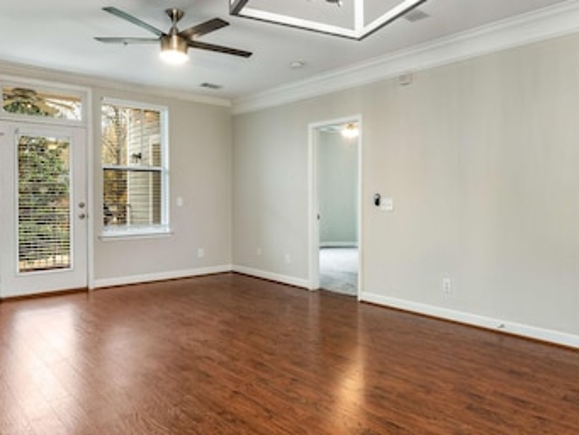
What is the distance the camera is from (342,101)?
5.50 m

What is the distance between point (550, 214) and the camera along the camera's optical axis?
11.7 feet

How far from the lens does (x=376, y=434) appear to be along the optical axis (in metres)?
2.40

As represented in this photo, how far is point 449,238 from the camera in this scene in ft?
14.3

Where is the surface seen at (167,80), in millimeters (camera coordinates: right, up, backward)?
(-1514, 1761, -6165)

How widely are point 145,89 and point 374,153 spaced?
3361 millimetres

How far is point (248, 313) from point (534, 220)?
2884 mm

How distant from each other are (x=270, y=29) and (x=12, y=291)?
4213 millimetres

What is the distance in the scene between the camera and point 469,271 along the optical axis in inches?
164

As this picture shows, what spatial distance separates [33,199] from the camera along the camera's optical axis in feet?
19.3

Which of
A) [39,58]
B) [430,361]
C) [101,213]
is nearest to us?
[430,361]

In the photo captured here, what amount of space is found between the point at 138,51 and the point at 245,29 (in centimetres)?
136

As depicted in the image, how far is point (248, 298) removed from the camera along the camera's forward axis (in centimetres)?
563

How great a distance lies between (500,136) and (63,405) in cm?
372

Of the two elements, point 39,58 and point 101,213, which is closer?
point 39,58

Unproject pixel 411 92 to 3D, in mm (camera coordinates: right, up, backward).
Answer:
(1277, 1287, -4653)

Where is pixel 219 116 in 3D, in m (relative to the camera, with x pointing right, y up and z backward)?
(-1.01, 1.56, -7.29)

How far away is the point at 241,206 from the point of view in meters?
7.27

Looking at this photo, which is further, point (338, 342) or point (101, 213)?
point (101, 213)

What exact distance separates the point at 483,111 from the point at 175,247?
4.66 m

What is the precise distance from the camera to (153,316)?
4.90 metres

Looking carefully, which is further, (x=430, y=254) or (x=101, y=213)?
(x=101, y=213)

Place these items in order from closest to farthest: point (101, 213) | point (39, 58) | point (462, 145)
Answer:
point (462, 145) → point (39, 58) → point (101, 213)
